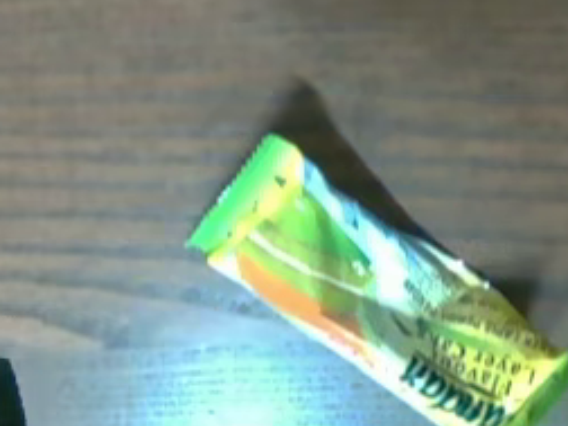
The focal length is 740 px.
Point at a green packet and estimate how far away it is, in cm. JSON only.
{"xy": [377, 294], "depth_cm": 22.7}
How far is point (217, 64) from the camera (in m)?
0.247
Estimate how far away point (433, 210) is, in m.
0.246
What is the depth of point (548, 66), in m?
0.244
